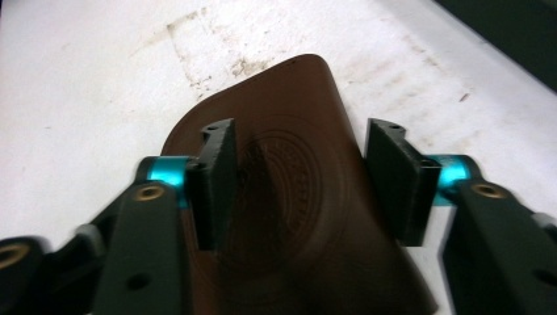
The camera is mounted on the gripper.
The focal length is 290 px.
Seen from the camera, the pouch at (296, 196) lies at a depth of 100 mm.
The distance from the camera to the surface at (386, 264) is 85 mm.
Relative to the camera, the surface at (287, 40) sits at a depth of 173 mm.
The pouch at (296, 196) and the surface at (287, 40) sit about 112 mm from each other.
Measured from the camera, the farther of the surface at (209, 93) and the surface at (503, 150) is the surface at (209, 93).
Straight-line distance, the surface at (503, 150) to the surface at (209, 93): 147 mm.
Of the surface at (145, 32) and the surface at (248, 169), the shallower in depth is the surface at (248, 169).
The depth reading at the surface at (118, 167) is 157 mm.
